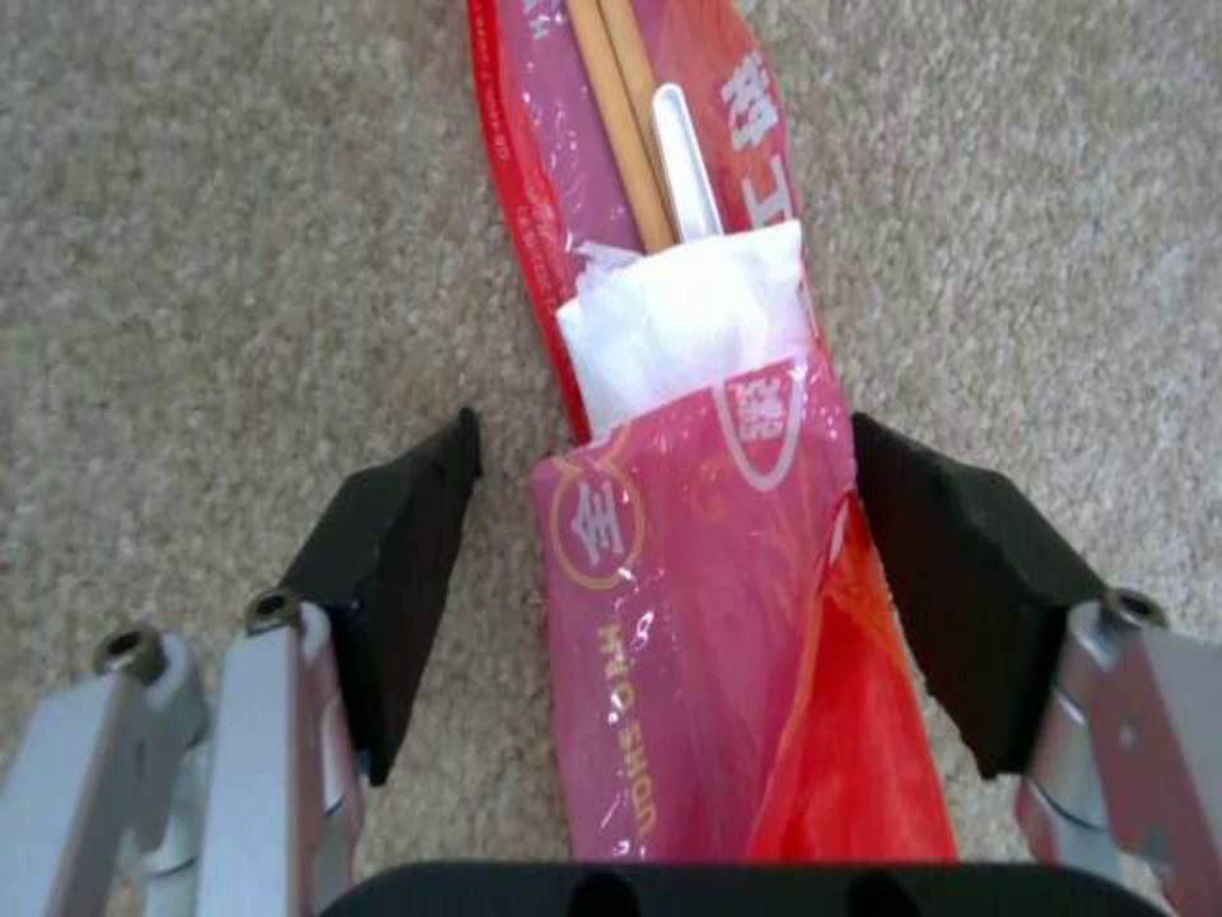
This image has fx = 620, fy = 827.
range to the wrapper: 11 cm
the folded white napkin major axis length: 4 cm
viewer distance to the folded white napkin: 11 cm
